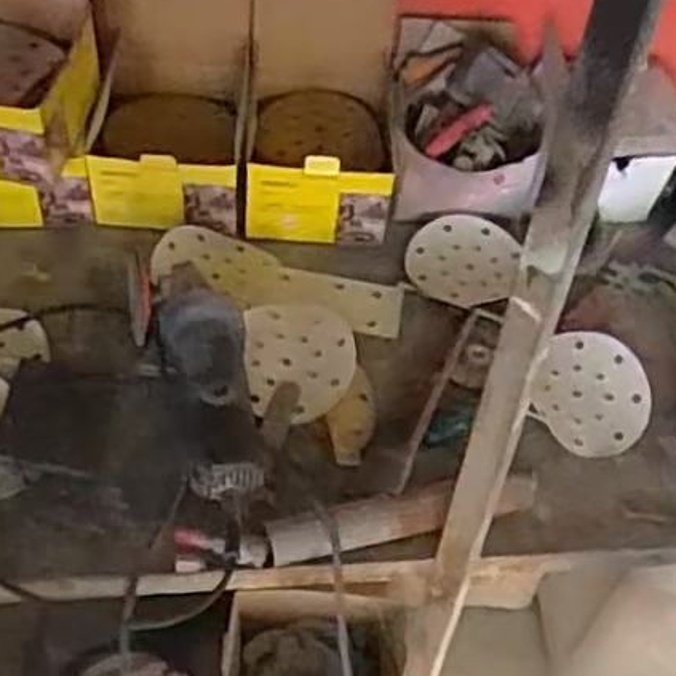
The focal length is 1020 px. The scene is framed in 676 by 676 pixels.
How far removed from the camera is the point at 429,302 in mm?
1109

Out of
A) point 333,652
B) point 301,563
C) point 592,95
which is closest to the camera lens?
point 592,95

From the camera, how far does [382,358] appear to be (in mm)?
1043

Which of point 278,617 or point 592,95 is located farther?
point 278,617

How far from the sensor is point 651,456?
1.00m

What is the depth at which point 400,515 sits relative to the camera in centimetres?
89.2

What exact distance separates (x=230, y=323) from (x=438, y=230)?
319 mm

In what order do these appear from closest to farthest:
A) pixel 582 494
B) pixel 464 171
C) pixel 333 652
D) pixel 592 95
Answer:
pixel 592 95 < pixel 582 494 < pixel 464 171 < pixel 333 652

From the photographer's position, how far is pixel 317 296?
43.16 inches

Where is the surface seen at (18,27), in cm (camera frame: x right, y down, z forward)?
(-32.6, -31.5, 105.9)

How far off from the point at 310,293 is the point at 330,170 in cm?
13.3

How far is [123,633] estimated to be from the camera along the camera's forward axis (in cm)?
126.0

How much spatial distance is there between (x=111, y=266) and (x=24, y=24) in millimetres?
259

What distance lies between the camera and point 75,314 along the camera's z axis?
1.05 meters

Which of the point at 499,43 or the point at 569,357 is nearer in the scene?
the point at 569,357

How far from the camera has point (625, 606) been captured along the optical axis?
1.15 metres

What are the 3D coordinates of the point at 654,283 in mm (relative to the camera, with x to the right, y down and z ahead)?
(360, -61, 1154)

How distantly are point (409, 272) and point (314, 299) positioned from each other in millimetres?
120

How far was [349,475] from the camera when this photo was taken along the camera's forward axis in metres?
0.94

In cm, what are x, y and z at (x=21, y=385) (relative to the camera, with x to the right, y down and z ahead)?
(-30.5, 4.7, 98.6)

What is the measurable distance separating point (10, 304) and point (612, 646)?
80.1cm

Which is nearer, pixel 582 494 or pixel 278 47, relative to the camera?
pixel 582 494

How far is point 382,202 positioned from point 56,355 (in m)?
0.38
